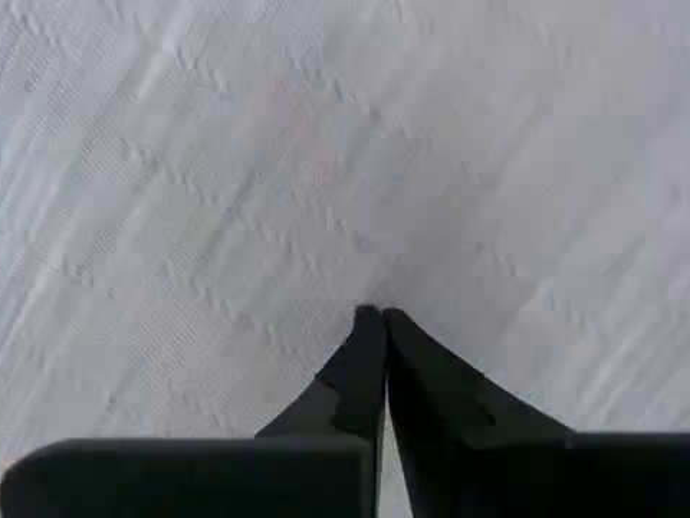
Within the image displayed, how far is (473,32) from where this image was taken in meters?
0.084

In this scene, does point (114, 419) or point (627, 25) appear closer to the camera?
point (627, 25)

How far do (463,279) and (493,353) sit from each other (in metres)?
0.017

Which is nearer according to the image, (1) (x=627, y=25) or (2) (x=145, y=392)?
(1) (x=627, y=25)

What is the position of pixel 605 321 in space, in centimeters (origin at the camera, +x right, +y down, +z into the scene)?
(5.2, 1.3, 9.3)

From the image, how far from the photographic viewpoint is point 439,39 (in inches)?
3.34

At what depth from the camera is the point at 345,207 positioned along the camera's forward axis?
0.305 feet

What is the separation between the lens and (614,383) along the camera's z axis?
0.095m

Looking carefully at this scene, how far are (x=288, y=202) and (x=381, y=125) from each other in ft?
0.077

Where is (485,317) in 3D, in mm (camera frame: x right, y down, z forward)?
(28, 12, 94)

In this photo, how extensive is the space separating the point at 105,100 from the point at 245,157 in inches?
1.18

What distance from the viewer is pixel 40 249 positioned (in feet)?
0.323

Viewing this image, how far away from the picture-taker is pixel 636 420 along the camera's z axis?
3.85 inches

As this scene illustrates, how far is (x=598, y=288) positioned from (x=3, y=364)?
130 mm

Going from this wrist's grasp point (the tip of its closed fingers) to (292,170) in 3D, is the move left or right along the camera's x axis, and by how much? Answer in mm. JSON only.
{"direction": "left", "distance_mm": 21}

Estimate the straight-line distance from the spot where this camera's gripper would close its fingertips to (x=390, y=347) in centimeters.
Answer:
1.9

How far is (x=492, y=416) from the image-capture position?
0.062m

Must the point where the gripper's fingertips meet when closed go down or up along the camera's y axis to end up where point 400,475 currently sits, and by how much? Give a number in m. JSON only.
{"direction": "down", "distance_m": 0.029}

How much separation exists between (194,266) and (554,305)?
7.4 centimetres

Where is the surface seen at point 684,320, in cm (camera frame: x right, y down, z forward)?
(6.8, 1.2, 9.2)

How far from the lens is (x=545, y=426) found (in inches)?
2.32

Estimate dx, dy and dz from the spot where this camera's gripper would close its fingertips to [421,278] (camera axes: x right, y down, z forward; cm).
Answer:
(0.5, -1.5, -1.6)

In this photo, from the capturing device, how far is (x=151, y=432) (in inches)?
4.14
